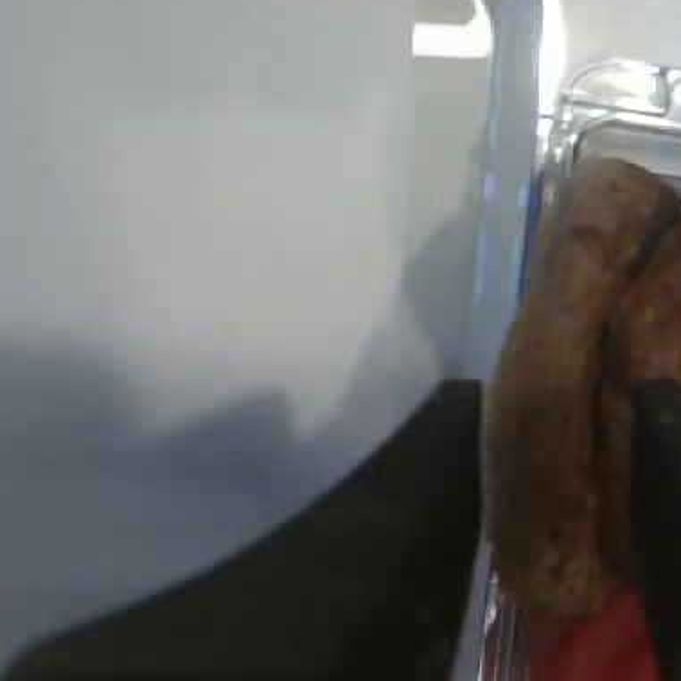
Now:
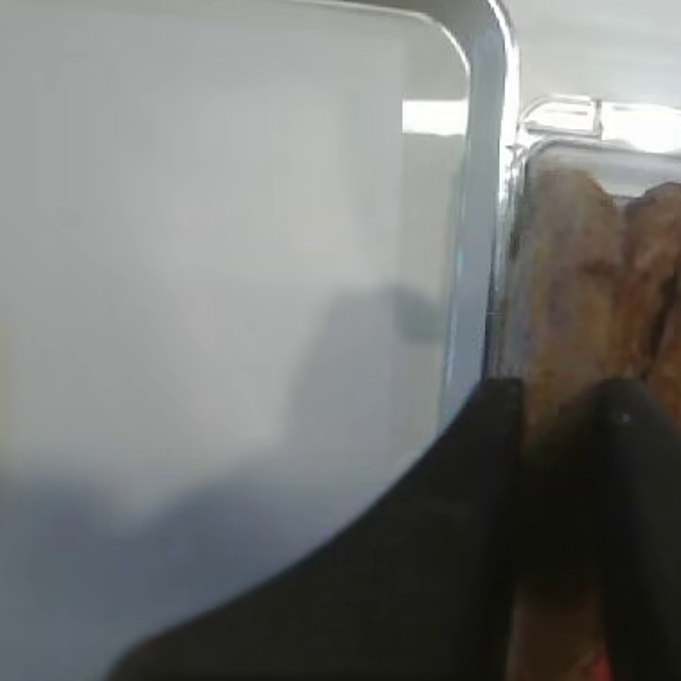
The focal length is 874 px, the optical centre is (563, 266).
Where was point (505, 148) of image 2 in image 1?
[542, 117]
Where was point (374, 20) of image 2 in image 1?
out of view
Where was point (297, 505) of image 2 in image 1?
hidden
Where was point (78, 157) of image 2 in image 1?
[11, 116]
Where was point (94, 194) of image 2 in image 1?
[30, 163]
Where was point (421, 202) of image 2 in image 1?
[431, 183]
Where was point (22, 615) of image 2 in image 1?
out of view
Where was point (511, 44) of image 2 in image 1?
out of view
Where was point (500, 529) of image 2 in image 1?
on the gripper
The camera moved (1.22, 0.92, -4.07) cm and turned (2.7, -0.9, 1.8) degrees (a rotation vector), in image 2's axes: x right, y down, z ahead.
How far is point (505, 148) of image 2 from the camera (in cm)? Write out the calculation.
Same point in image 1: (542, 117)
Lens distortion: small
Without the rotation = (542, 117) rotated by (-2.7, 0.9, -1.8) degrees = (552, 160)
Disparity in x = 552 - 505 = 47 px
Pixels from centre = 552 - 563 = -11 px
Depth = (focal length * move right - pixels from centre * move ahead) / disparity = (874 * 1.22 - (-11) * (-4.07)) / 47 = (1066.28 - 44.77) / 47 = 1021.51 / 47 = 21.7 cm
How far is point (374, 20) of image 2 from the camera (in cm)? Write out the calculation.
Same point in image 1: out of view, so can't triangulate
Depth by eye ~ 24.6 cm
